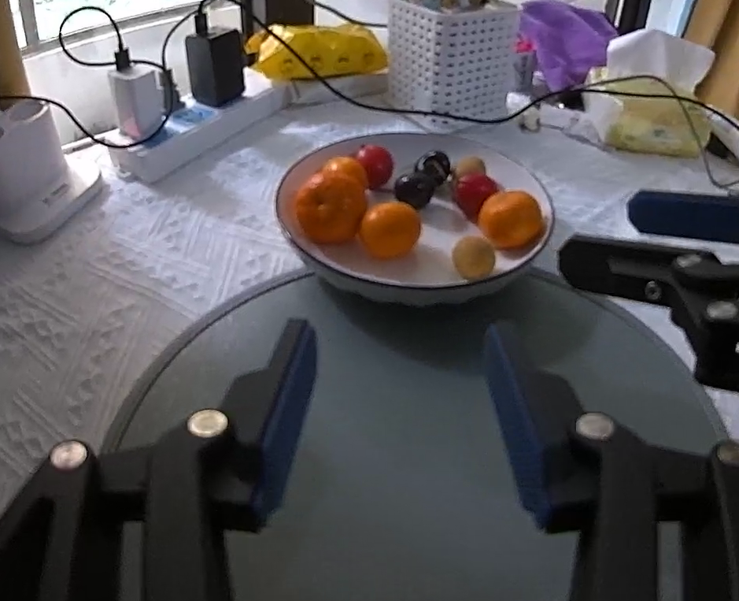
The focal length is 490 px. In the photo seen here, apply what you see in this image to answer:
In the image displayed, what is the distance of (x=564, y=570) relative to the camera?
0.17 meters

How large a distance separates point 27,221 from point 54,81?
1521 millimetres

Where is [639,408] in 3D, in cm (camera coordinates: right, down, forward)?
(14.0, 6.3, 22.3)

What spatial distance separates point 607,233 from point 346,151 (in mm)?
206

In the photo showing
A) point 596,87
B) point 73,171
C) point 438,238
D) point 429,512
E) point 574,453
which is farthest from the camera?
point 596,87

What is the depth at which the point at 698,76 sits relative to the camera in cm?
36.3

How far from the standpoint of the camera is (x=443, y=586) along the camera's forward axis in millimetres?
170

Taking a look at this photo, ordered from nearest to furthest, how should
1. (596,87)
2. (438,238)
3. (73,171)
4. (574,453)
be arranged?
(574,453) < (438,238) < (73,171) < (596,87)

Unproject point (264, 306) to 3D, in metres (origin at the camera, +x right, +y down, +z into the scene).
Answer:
(-0.061, 0.004, 0.275)

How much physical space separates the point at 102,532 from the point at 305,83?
0.46m

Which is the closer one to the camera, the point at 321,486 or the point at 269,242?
the point at 321,486

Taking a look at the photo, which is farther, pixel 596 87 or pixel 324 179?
pixel 596 87

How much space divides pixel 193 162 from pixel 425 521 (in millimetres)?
330

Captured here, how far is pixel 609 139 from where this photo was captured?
1.304 feet

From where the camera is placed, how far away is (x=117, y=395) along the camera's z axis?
22.7 cm

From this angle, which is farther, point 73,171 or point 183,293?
point 73,171

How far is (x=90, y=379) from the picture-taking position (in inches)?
9.11

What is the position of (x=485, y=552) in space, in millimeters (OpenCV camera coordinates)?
(46, 109, 180)

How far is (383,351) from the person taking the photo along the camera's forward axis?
0.26 metres

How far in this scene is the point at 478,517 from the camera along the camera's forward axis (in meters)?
0.19

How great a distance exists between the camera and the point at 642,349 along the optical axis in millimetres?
250

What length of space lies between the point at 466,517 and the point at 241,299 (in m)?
0.17

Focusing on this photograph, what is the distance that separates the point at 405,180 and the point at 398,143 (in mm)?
67
